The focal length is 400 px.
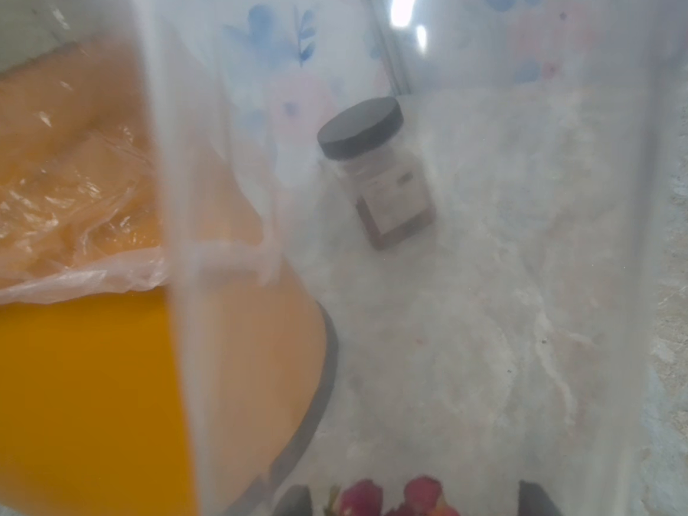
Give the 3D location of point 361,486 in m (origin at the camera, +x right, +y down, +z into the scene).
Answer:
(0.004, 0.044, 0.081)

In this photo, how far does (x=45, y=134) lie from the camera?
18.2 centimetres

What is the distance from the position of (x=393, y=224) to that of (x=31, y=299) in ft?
0.862

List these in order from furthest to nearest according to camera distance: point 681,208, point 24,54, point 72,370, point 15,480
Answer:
point 681,208 → point 15,480 → point 72,370 → point 24,54

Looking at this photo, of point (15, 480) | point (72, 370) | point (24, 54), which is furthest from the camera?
point (15, 480)

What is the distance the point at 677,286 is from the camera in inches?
9.25

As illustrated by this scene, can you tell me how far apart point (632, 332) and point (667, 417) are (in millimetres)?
60

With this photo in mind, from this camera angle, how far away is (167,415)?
0.755 feet

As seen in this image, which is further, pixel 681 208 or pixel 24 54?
pixel 681 208

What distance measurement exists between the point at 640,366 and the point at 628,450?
0.053m

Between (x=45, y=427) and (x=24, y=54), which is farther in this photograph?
(x=45, y=427)

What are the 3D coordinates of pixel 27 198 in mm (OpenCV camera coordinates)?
(-118, -21, 177)

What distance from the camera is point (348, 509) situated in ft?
0.258

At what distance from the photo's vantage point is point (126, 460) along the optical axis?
9.03 inches

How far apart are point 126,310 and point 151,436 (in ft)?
0.227

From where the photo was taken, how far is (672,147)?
332mm

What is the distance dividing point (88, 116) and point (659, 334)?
1.065 feet

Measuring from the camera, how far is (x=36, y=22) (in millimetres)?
188

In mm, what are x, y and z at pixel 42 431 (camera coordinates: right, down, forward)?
(-137, 76, 208)

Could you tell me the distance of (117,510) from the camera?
0.808ft

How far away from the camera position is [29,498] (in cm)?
23.5

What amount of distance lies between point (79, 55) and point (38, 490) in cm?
20.1

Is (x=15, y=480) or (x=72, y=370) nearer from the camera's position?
(x=72, y=370)
